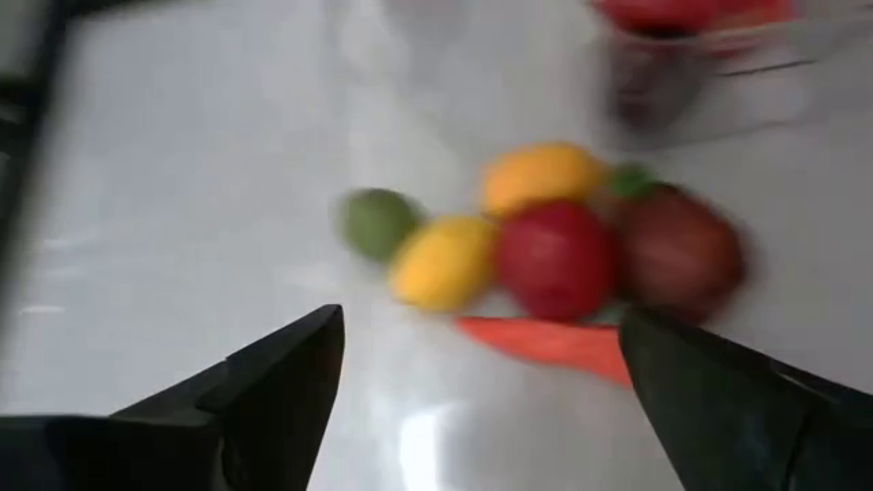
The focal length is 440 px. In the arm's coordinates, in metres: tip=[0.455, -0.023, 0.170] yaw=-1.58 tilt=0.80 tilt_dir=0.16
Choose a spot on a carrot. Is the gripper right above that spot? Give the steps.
Carrot: at (553, 343)
Where the gripper would land: (507, 401)
Gap right in the image: about 0.028 m
Gap up in the image: about 0.028 m
Image right, in the arm's axes = (cos(yaw), sin(yaw)) = (cos(-1.58), sin(-1.58)) = (-0.009, -1.000)
Image up, in the arm's axes = (-sin(yaw), cos(yaw)) = (1.000, -0.009)
Move = gap right * image right + gap up * image up = 0.028 * (-0.009, -1.000) + 0.028 * (1.000, -0.009) = (0.028, -0.028) m
New position = tip + move = (0.455, -0.023) + (0.028, -0.028) = (0.483, -0.051) m
Length of the move = sqrt(0.028^2 + (-0.028)^2) = 0.040 m
Lined up (within 0.02 m)? 0.040 >= 0.02, so no
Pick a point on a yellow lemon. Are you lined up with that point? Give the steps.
Yellow lemon: at (441, 268)
Where the gripper would land: (507, 401)
Gap right in the image: about -0.031 m
Gap up in the image: about 0.067 m
Image right, in the arm's axes = (cos(yaw), sin(yaw)) = (cos(-1.58), sin(-1.58)) = (-0.009, -1.000)
Image up, in the arm's axes = (-sin(yaw), cos(yaw)) = (1.000, -0.009)
Move = gap right * image right + gap up * image up = -0.031 * (-0.009, -1.000) + 0.067 * (1.000, -0.009) = (0.067, 0.030) m
New position = tip + move = (0.455, -0.023) + (0.067, 0.030) = (0.522, 0.007) m
Length of the move = sqrt(0.067^2 + 0.030^2) = 0.073 m
Lined up (within 0.02 m)? 0.073 >= 0.02, so no
